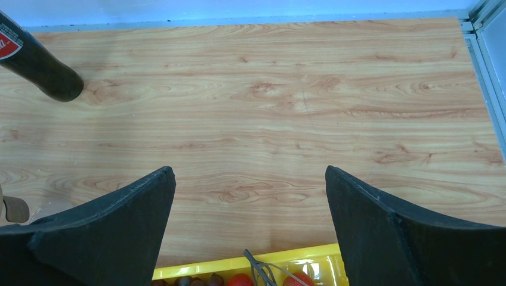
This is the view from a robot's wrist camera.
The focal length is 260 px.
### What is the forward (approach-axis) distance from the jaw tips to the cola bottle? In cm, please.
25.5

### Relative to the hand, does the cola bottle fall on the left or right?
left

